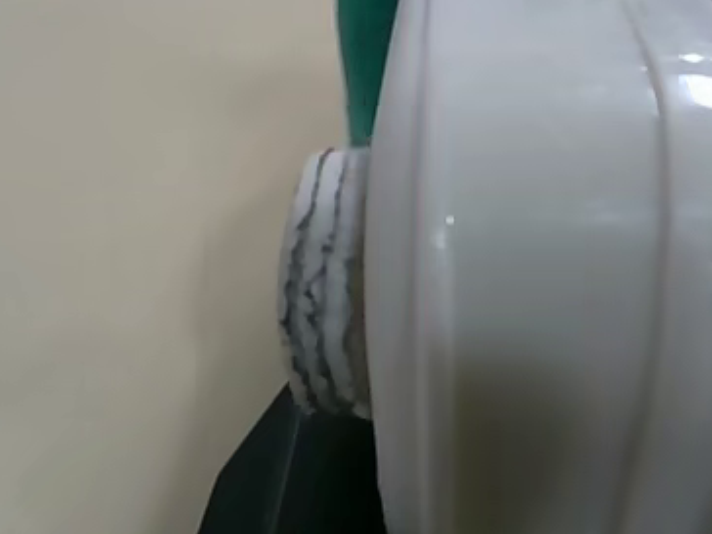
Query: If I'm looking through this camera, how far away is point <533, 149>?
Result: 5.6 centimeters
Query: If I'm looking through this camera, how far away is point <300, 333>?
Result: 6.5 centimeters
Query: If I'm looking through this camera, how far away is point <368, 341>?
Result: 5.9 centimeters
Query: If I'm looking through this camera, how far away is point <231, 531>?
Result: 6.3 centimeters
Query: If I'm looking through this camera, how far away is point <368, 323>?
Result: 5.9 centimeters
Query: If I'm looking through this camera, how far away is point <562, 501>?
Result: 5.4 centimeters
